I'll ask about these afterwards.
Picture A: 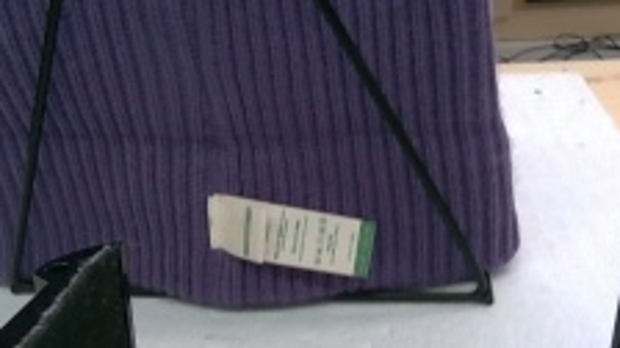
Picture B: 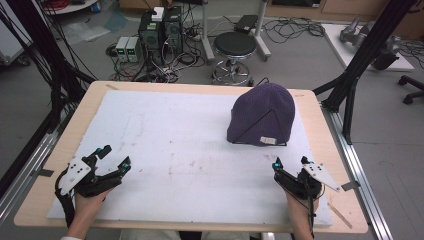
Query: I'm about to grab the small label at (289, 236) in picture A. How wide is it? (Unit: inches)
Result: 0.8 inches.
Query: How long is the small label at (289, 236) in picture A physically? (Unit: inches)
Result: 2.3 inches.
